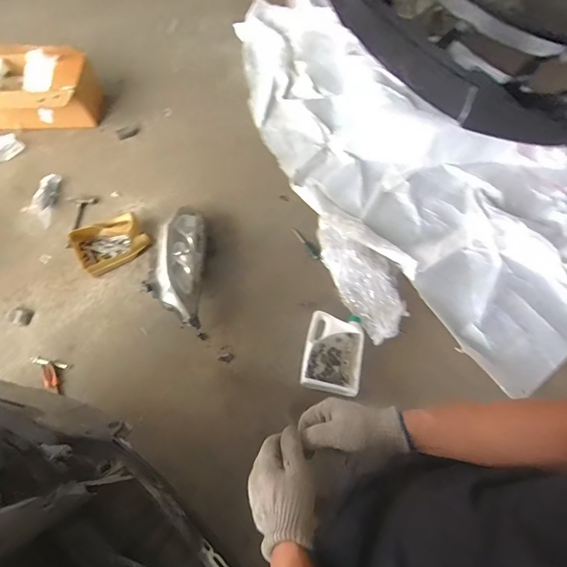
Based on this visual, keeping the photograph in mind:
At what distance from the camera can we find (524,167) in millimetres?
1924

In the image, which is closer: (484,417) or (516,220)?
(484,417)

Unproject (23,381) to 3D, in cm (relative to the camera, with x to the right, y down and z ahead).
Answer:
(-97.8, 36.7, 136.0)

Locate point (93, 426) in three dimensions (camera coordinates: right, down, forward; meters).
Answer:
(-0.487, 0.368, 0.930)

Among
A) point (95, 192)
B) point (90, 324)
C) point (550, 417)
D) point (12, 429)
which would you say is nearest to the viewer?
point (550, 417)

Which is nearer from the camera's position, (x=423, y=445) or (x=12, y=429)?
(x=423, y=445)

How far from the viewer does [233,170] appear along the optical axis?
6.249 ft

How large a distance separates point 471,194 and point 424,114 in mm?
440

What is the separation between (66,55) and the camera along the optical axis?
6.268ft

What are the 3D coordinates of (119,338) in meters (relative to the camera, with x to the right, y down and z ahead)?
(-0.658, 0.221, 1.457)

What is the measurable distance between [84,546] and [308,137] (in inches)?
72.94

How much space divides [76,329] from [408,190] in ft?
5.355

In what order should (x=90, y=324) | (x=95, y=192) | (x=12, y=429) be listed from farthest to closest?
(x=95, y=192) > (x=90, y=324) > (x=12, y=429)

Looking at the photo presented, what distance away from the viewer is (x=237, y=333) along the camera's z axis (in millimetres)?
1478

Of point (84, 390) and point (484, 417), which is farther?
point (84, 390)

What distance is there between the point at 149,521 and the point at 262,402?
599 millimetres

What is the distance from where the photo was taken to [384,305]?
4.775 feet

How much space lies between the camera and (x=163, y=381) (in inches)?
56.59

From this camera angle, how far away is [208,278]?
4.929 feet

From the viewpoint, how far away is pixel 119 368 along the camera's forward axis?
144.0 centimetres

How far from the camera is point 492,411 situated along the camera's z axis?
446mm

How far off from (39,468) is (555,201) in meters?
2.154

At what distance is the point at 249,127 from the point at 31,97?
3.425ft
